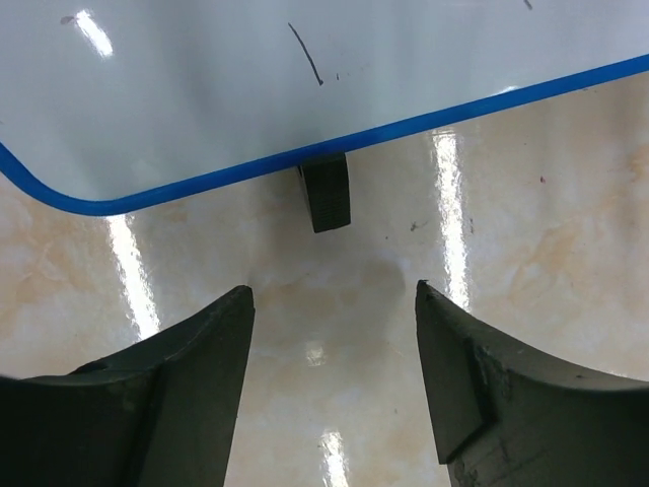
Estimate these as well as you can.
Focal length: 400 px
> Which is at a greater distance from the camera, the surface at (237,214) or the surface at (132,389)? Answer in a sentence.
Between the surface at (132,389) and the surface at (237,214), the one that lies farther from the camera is the surface at (237,214).
> Estimate, in the real 3D scene, the distance from the surface at (21,372) to the surface at (526,326). Answer in a sentence.
The distance separating the surface at (21,372) and the surface at (526,326) is roughly 206 mm.
> Give me the range from the camera to the surface at (526,326). Answer in a sentence.
The range from the camera to the surface at (526,326) is 168 mm.
> Estimate the true distance between the surface at (237,214) and the surface at (463,120). Answer in a sentence.
The surface at (237,214) and the surface at (463,120) sit about 91 mm from each other.
> What is the distance between the surface at (258,89) and the surface at (132,389), measured point to point? Answer in a sentence.
The segment joining the surface at (258,89) and the surface at (132,389) has a length of 105 mm.
> Distance of the surface at (463,120) from the lens? Answer in a sentence.
The image puts the surface at (463,120) at a depth of 147 mm.
> Give the depth of the surface at (258,89) relative to the camera. Answer in a sentence.
Judging by eye, the surface at (258,89) is 135 mm from the camera.
